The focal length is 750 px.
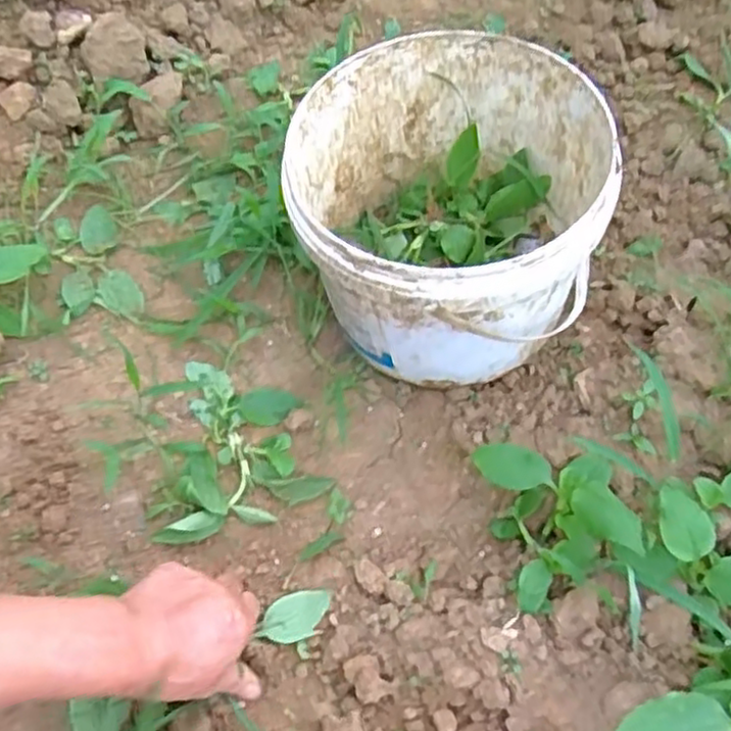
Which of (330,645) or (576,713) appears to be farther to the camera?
(330,645)

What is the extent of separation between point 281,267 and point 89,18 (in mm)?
302

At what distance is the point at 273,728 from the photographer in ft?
1.69

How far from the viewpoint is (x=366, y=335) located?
59.1 cm

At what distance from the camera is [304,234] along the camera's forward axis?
510mm

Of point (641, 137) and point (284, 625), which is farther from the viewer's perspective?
point (641, 137)

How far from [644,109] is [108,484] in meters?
0.63

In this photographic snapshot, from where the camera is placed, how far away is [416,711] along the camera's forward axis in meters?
0.50

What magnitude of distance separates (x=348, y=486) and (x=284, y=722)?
0.17 m

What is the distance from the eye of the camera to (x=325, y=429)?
621 mm

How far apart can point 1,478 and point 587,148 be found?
515mm

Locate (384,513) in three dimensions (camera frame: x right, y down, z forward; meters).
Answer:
(0.015, 0.116, 0.590)

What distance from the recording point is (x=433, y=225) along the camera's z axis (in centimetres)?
63.5

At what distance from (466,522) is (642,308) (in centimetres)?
23.6

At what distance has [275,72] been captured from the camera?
775mm

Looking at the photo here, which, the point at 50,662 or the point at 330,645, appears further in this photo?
the point at 330,645

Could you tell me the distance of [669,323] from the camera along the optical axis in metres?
0.61

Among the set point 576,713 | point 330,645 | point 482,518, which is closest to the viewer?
point 576,713

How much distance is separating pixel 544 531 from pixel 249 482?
0.23 m

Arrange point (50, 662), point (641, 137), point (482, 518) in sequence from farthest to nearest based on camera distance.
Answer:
1. point (641, 137)
2. point (482, 518)
3. point (50, 662)

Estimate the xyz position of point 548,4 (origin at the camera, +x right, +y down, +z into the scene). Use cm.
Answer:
(21.8, -42.9, 89.1)

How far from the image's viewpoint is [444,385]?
628mm

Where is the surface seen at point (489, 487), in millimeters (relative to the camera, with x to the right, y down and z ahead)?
(99, 97, 597)
